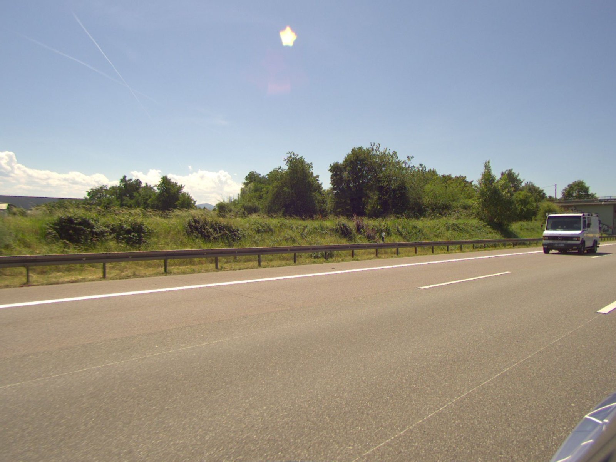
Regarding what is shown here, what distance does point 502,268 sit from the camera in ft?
48.2

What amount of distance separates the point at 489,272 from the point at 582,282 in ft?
9.26

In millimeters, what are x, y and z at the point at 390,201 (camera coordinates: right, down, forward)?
(11914, -4141, 55510)

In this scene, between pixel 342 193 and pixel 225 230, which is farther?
pixel 342 193

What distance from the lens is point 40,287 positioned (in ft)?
30.6

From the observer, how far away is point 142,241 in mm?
15372

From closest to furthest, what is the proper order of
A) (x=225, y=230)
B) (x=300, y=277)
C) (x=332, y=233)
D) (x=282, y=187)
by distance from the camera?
(x=300, y=277), (x=225, y=230), (x=332, y=233), (x=282, y=187)

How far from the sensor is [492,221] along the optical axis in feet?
135

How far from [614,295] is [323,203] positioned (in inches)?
2458

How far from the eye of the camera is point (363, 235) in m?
24.7

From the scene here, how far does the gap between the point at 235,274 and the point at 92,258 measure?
14.0 ft

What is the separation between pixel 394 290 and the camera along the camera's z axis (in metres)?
9.36

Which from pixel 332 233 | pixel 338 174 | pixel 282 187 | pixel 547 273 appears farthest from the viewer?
pixel 282 187

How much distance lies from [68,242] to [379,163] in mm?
49345

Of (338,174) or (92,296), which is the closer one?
(92,296)

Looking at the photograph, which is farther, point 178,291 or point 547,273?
point 547,273

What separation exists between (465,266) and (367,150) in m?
46.0

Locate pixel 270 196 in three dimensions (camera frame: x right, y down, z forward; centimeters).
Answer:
(-672, -585, 6792)

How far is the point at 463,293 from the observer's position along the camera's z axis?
9.01 meters

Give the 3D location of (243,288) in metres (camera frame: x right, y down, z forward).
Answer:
(-1.60, 1.39, 9.49)

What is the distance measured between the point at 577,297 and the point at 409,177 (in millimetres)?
48042

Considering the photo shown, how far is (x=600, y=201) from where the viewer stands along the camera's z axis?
257 ft

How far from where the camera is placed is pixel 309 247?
682 inches
